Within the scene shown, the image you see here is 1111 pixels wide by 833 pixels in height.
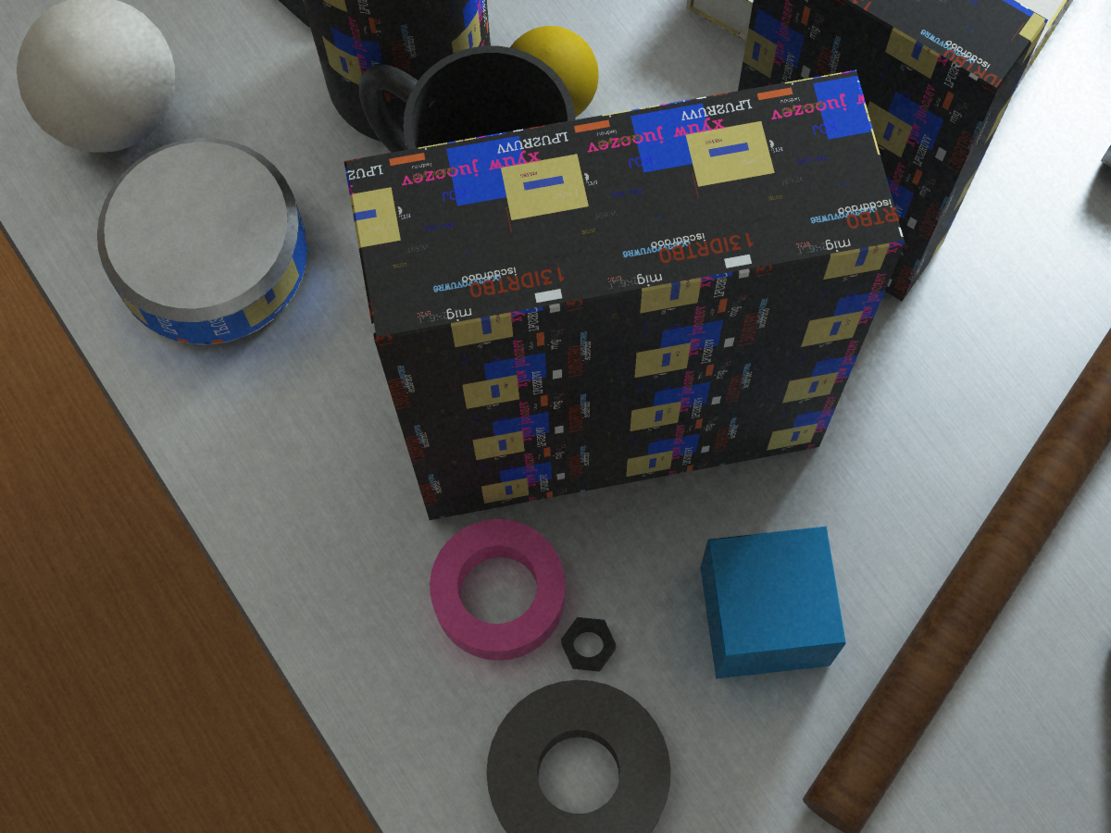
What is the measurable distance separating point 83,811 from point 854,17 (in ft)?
3.548

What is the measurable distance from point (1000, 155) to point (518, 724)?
33.2 cm

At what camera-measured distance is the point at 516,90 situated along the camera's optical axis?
27.57 inches

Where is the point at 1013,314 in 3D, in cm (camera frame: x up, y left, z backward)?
(4.4, -19.7, -75.5)

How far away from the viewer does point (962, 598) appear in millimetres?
690

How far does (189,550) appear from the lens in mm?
1516

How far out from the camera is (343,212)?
77.5 centimetres

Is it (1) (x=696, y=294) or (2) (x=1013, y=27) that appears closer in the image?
(1) (x=696, y=294)

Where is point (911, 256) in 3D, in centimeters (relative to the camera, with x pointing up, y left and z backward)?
(6.5, -14.6, -71.7)

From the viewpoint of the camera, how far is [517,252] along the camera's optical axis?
0.541 metres

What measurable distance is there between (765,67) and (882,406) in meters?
0.161

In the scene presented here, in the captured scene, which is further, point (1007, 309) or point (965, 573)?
point (1007, 309)

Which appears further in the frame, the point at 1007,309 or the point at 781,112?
the point at 1007,309

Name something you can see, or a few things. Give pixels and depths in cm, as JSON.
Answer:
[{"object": "can", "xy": [203, 241], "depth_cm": 73.3}]

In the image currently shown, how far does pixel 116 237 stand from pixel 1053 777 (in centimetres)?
44.0

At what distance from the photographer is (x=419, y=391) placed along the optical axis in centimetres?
58.3

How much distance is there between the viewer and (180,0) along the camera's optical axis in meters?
0.811

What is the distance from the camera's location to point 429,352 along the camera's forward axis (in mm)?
551
